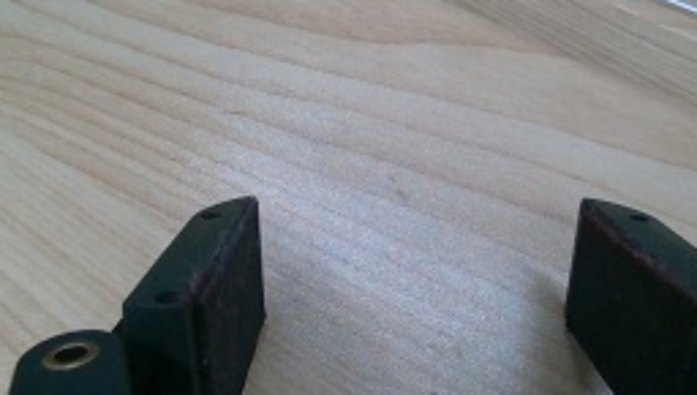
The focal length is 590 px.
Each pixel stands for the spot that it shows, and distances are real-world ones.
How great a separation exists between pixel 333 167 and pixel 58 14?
0.275 feet

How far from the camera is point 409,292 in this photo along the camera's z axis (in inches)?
4.37

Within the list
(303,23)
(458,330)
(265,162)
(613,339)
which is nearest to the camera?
(613,339)

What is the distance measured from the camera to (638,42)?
142 millimetres

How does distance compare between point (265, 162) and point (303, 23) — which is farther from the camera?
point (303, 23)

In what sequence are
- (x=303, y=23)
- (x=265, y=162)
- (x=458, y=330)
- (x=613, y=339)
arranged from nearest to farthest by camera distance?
(x=613, y=339)
(x=458, y=330)
(x=265, y=162)
(x=303, y=23)

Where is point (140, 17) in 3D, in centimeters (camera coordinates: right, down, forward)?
(-5.2, -4.5, 15.1)

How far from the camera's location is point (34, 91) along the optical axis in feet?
0.457

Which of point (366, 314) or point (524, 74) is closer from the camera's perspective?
point (366, 314)

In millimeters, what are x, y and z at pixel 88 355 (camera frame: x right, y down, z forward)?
(-28, 17, 64)

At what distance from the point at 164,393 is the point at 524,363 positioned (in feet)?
0.209

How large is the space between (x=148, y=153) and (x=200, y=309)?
0.070 metres

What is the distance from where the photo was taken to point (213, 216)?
90 millimetres

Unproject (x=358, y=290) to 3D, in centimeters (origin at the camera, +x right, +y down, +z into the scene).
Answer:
(0.2, 1.8, 11.2)

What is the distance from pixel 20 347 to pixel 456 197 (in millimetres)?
87

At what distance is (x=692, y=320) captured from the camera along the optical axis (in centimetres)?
6.6

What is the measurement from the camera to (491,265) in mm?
113

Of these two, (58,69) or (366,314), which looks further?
(58,69)

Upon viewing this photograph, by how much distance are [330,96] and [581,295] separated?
7.0 centimetres

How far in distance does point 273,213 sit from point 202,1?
66mm

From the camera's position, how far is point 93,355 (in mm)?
63

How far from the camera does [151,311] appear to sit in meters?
0.066

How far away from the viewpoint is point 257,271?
0.097 meters
